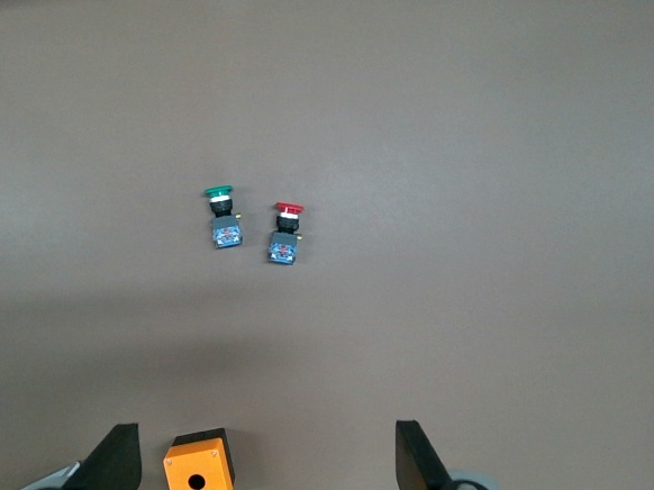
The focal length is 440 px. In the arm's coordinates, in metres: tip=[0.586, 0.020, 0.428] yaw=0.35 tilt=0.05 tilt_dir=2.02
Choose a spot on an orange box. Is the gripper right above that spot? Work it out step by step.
Orange box: pixel (198, 461)
Where the gripper would land: (287, 293)
Gap right in the picture ≈ -0.117 m
Gap up in the picture ≈ -0.206 m
Picture right, in the arm's axes = (cos(yaw), sin(yaw)) = (cos(0.35), sin(0.35)) = (0.939, 0.343)
Picture up, in the arm's axes = (-sin(yaw), cos(yaw)) = (-0.343, 0.939)
Move = gap right * picture right + gap up * picture up = -0.117 * (0.939, 0.343) + (-0.206) * (-0.343, 0.939) = (-0.039, -0.234) m
Target = tip + move = (0.586, 0.020) + (-0.039, -0.234) = (0.547, -0.214) m
Length of the move = sqrt((-0.039)^2 + (-0.234)^2) = 0.237 m
Lined up (within 0.02 m)? 0.237 >= 0.02, so no
